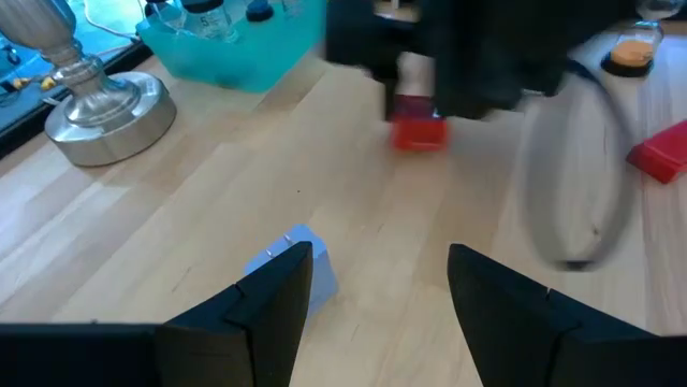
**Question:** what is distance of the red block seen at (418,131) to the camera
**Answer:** ~12.2in

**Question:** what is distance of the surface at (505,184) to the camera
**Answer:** ~11.4in

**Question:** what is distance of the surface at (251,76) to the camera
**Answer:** ~16.1in

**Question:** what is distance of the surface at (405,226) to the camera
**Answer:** ~10.8in

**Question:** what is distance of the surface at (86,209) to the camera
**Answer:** ~13.0in

